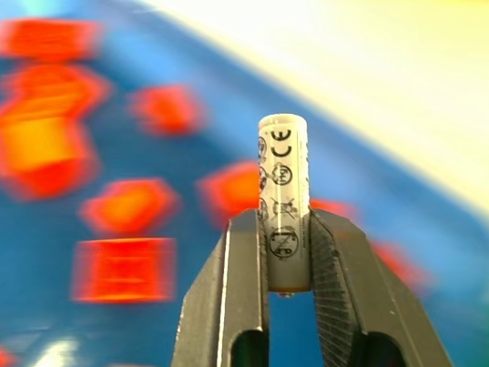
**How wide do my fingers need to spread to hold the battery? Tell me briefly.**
I'd say 1.3 centimetres.

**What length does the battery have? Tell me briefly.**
I'd put the battery at 4.7 centimetres.

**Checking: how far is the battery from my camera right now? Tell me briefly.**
About 9.2 centimetres from the camera.

